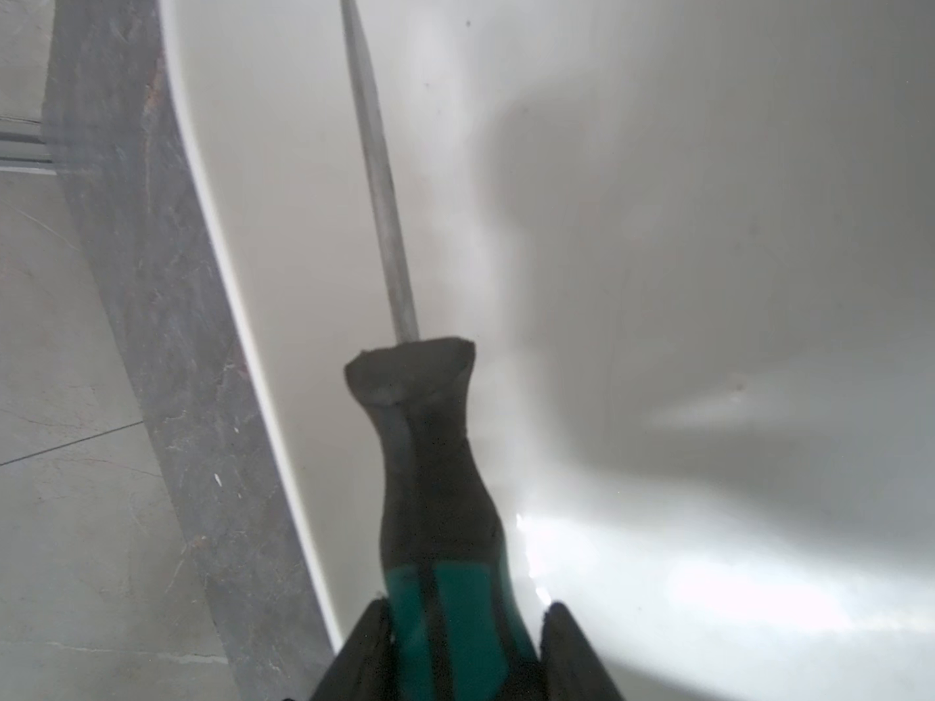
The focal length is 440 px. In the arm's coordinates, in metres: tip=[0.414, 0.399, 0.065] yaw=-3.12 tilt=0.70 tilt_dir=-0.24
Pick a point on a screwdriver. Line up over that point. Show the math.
Screwdriver: pixel (470, 700)
Where the gripper would land: (584, 514)
Error right in the picture: about 0.013 m, ignoring height (the point only appears left of the landing spot because of the viewpoint)
Error up in the picture: about 0.008 m, ignoring height (the point only appears below the landing spot because of the viewpoint)
Picture right, in the arm's axes = (cos(yaw), sin(yaw)) = (cos(-3.12), sin(-3.12)) = (-1.000, -0.022)
Picture up, in the arm's axes = (-sin(yaw), cos(yaw)) = (0.022, -1.000)
Move = error right * picture right + error up * picture up = 0.013 * (-1.000, -0.022) + 0.008 * (0.022, -1.000) = (-0.013, -0.008) m
Goal = tip + move = (0.414, 0.399) + (-0.013, -0.008) = (0.401, 0.391) m
Distance to move = sqrt((-0.013)^2 + (-0.008)^2) = 0.015 m
Lined up before moving (within 0.02 m)? 0.015 < 0.02, so yes
